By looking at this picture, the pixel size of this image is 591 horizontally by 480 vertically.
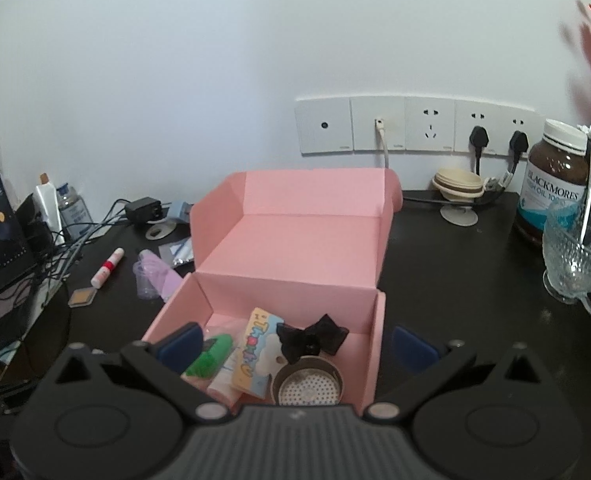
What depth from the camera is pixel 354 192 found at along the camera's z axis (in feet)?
1.015

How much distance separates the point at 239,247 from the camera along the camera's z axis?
0.284 metres

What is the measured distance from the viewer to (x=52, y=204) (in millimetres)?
552

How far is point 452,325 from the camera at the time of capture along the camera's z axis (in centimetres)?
23.7

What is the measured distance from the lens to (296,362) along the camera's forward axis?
0.212 meters

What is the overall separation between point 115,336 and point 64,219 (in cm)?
46.6

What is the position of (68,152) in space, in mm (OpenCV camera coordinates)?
(-530, -215, 508)

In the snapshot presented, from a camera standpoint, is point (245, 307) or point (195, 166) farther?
point (195, 166)

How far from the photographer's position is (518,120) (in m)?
0.354

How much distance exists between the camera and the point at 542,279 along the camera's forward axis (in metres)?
0.253

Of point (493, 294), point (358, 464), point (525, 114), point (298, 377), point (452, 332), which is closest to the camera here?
point (358, 464)

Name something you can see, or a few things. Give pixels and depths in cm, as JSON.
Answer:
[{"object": "pink box", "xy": [289, 240], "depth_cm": 28.5}, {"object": "metal strainer", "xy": [308, 386], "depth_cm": 20.3}]

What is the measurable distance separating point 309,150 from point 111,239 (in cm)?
39.0

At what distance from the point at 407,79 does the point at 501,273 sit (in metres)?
0.306

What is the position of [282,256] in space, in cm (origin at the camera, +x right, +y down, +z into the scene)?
(-1.2, 1.5, 26.4)

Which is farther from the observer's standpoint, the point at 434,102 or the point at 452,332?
the point at 434,102

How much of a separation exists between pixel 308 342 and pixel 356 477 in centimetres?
19.0

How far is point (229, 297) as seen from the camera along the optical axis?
0.871 feet
